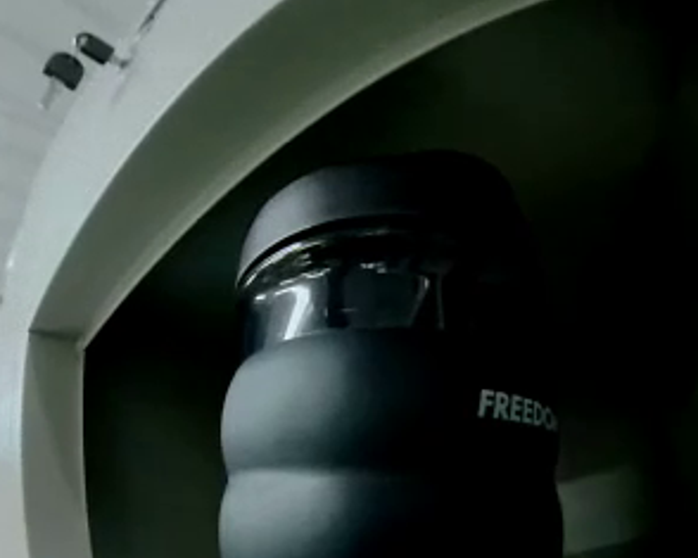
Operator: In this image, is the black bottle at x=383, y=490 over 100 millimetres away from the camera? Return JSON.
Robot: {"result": false}
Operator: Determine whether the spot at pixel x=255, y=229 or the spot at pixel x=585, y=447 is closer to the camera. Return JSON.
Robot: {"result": "spot at pixel x=255, y=229"}
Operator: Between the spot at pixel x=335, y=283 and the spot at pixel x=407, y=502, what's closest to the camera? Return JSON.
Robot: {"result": "spot at pixel x=407, y=502"}
